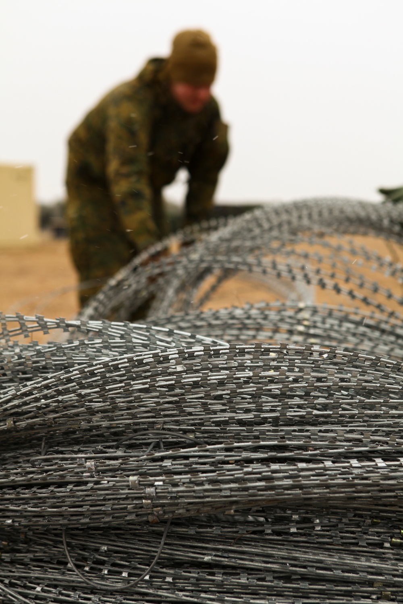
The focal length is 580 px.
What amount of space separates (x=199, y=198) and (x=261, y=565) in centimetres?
329

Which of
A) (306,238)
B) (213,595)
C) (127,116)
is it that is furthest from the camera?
(127,116)

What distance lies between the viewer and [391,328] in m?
1.75

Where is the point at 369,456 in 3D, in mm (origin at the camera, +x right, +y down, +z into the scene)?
(330, 304, 1132)

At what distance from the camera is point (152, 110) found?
3.47 metres

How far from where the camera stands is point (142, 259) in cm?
241

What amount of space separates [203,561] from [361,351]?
2.20 ft

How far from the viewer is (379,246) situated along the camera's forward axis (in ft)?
37.2

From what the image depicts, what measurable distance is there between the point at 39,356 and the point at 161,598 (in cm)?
60

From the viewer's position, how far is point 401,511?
3.77 ft

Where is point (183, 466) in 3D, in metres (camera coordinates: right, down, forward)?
(-0.03, 0.32, 1.11)

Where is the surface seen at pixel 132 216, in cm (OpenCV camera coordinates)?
(-37, -46, 309)

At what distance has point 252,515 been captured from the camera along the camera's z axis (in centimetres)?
116

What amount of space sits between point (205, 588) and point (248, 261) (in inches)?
38.9

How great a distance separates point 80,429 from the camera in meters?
1.24

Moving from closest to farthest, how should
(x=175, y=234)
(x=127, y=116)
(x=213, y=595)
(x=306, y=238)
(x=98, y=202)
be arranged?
1. (x=213, y=595)
2. (x=306, y=238)
3. (x=175, y=234)
4. (x=127, y=116)
5. (x=98, y=202)

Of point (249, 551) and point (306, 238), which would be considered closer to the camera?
point (249, 551)

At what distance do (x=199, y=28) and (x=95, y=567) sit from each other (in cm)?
286

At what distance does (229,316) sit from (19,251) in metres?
18.5

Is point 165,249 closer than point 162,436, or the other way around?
point 162,436

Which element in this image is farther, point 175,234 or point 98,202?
point 98,202

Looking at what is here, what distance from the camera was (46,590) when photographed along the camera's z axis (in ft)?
3.93

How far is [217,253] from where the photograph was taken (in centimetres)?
232
